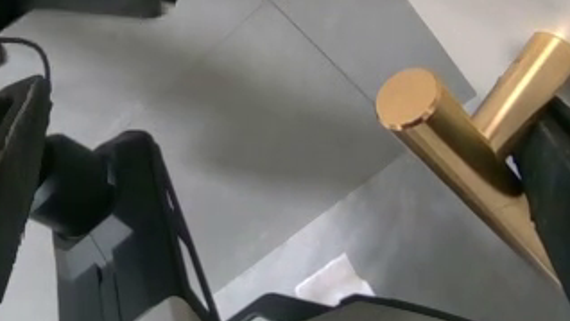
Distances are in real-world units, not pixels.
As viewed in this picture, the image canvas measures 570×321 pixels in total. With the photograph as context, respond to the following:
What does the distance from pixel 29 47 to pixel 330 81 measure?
1.248 ft

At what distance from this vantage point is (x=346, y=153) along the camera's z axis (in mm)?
899

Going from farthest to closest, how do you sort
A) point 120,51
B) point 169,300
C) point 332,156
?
point 332,156 > point 120,51 > point 169,300

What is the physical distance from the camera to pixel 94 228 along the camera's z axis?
0.52 m

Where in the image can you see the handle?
(466, 135)

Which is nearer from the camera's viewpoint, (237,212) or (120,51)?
(120,51)

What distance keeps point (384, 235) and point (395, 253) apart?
3.6 cm

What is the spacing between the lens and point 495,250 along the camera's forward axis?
2.779ft

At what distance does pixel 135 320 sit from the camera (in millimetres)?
463

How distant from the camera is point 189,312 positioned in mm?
450

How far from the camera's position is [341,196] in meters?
0.97

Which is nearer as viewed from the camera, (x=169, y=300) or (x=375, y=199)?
(x=169, y=300)

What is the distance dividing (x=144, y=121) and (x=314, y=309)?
31.0 centimetres

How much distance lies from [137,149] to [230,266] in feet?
1.66

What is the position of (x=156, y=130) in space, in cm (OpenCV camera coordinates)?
(-16.8, -4.0, 75.9)

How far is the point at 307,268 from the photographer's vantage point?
3.243 ft

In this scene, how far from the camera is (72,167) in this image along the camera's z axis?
49.4 cm

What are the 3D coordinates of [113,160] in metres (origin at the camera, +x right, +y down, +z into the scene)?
(-0.163, 0.000, 0.550)
